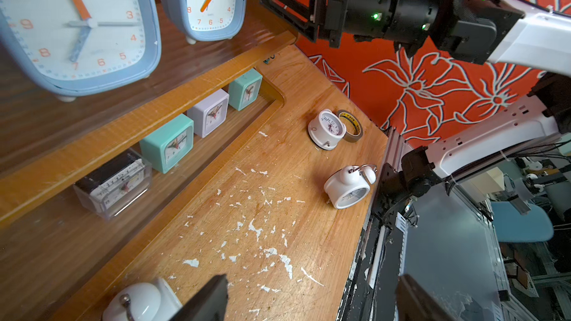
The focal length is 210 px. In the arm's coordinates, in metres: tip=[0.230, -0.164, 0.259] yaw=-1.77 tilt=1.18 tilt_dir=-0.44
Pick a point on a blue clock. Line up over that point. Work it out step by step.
Blue clock: at (204, 3)
Where the gripper would land: (209, 318)
Gap right in the picture ≈ -0.109 m
Gap up in the picture ≈ 0.265 m
Picture right, in the arm's axes = (cos(yaw), sin(yaw)) = (cos(-1.77), sin(-1.77)) = (-0.198, -0.980)
Picture up, in the arm's axes = (-sin(yaw), cos(yaw)) = (0.980, -0.198)
Move = gap right × picture right + gap up × picture up = -0.109 × (-0.198, -0.980) + 0.265 × (0.980, -0.198) = (0.281, 0.054) m
Goal = tip + move = (0.230, -0.164) + (0.281, 0.054) = (0.511, -0.110) m
Distance to move = √(0.281² + 0.054²) = 0.286 m
Already lined up (within 0.02 m)? 0.286 ≥ 0.02, so no
